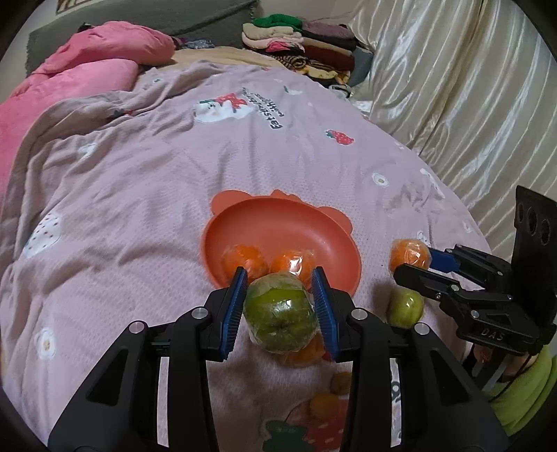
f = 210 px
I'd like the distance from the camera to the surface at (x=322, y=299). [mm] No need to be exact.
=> Approximately 92 mm.
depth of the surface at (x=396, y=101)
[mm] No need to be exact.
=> I'd estimate 1159 mm.
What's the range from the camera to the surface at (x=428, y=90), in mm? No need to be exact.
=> It's roughly 998 mm from the lens.
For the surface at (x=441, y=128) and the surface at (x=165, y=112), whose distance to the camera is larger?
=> the surface at (x=441, y=128)
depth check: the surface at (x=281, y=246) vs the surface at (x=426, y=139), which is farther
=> It would be the surface at (x=426, y=139).
